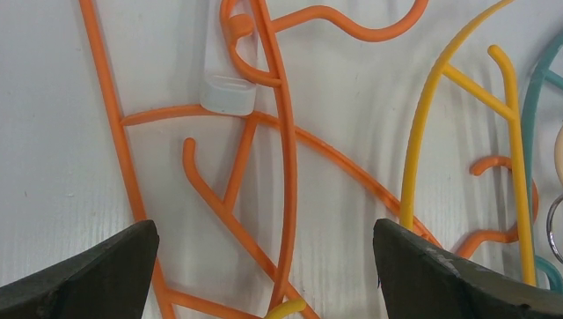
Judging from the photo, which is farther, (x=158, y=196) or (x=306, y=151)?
(x=306, y=151)

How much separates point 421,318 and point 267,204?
129 mm

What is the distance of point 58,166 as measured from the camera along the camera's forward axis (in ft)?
0.652

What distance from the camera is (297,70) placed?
238 millimetres

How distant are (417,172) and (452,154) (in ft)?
0.096

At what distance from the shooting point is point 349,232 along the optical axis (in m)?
0.230

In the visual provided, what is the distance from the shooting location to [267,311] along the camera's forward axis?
21.2 centimetres

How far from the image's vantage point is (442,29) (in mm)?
266

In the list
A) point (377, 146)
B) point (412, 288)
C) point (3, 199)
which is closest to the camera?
point (412, 288)

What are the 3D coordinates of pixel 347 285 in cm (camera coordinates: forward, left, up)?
(22.5, -4.0, -7.5)

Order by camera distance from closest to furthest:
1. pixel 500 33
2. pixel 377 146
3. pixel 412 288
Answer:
pixel 412 288
pixel 377 146
pixel 500 33

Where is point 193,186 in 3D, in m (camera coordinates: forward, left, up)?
(0.208, 0.049, -0.015)

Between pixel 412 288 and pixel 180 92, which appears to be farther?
pixel 180 92

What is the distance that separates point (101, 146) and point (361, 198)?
0.154 m

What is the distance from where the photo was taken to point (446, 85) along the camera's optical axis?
0.855 feet

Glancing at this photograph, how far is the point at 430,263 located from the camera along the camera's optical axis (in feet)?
0.320

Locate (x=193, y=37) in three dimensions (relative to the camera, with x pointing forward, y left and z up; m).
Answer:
(0.225, 0.052, 0.071)

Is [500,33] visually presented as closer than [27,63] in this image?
No

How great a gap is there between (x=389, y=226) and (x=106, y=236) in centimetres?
14.9

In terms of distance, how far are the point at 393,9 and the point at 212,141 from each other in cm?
15.0

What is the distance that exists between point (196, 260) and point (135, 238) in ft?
0.299

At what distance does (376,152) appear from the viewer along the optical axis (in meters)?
0.243

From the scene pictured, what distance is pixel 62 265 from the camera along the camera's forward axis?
9.1 centimetres
